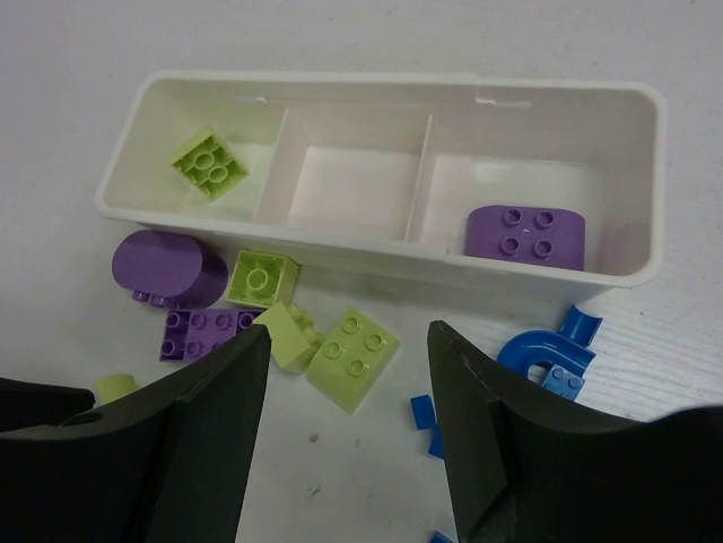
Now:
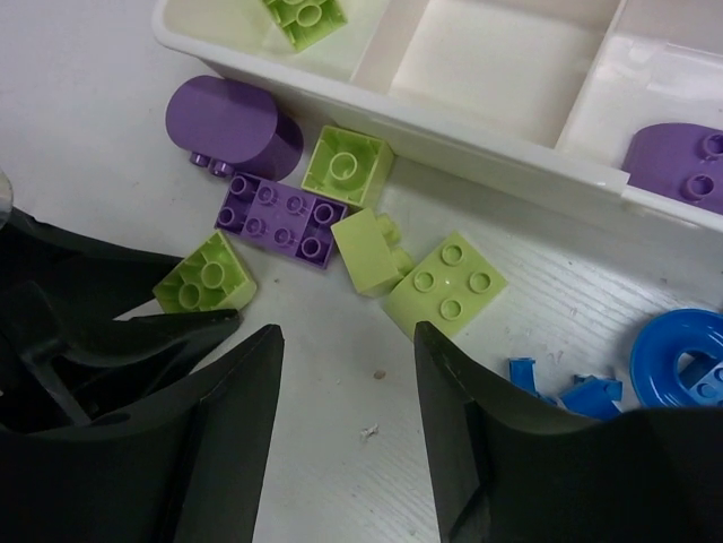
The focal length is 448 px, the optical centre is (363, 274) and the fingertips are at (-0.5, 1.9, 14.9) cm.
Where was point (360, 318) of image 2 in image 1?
[291, 393]
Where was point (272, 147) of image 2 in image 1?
[202, 279]
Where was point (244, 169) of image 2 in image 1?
[178, 302]
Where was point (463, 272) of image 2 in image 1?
[361, 336]
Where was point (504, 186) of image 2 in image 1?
[381, 270]
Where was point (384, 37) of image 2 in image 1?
[274, 183]
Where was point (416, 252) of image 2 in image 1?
[325, 330]
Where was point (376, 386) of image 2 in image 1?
[313, 448]
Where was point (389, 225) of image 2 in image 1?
[298, 312]
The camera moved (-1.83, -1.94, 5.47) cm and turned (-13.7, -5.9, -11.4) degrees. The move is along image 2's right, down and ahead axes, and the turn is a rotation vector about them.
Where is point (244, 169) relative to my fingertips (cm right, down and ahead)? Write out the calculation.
Same point in image 1: (178, 302)
Lens distortion: small
With the camera's turn undone = (178, 302) rotated by (13.7, 5.9, 11.4) degrees = (235, 163)
Disparity in x = 235 − 244 = -9 px, too small to triangulate
Estimated depth ≈ 21.5 cm
Right of the camera = (x − centre x) × depth / focal length = (244 − 363) × 21.5 / 448 = -5.7 cm
Down from the camera = (y − centre y) × depth / focal length = (169 − 274) × 21.5 / 448 = -5.0 cm
Offset = (right, down, depth) − fingertips = (-5.7, -5.0, 21.5) − (-0.5, 1.9, 14.9) = (-5.2, -6.9, 6.6) cm
Would the fingertips close on that exact spot? no
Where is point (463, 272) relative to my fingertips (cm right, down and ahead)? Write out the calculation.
Same point in image 1: (361, 336)
Lens distortion: small
With the camera's turn undone = (361, 336) rotated by (13.7, 5.9, 11.4) degrees = (406, 232)
Disparity in x = 406 − 463 = -57 px
Pixels from centre = 406 − 363 = 43 px
Depth = (focal length × move right − pixels from centre × move ahead) / disparity = (448 × (-1.83) − 43 × 5.47) / (-57) = (-819.84 − 235.21) / (-57) = -1055.05 / (-57) = 18.5 cm
Right of the camera = (x − centre x) × depth / focal length = (463 − 363) × 18.5 / 448 = 4.1 cm
Down from the camera = (y − centre y) × depth / focal length = (272 − 274) × 18.5 / 448 = -0.1 cm
Offset = (right, down, depth) − fingertips = (4.1, -0.1, 18.5) − (-0.5, 1.9, 14.9) = (4.6, -2.0, 3.6) cm
Would the fingertips close on that exact spot? no
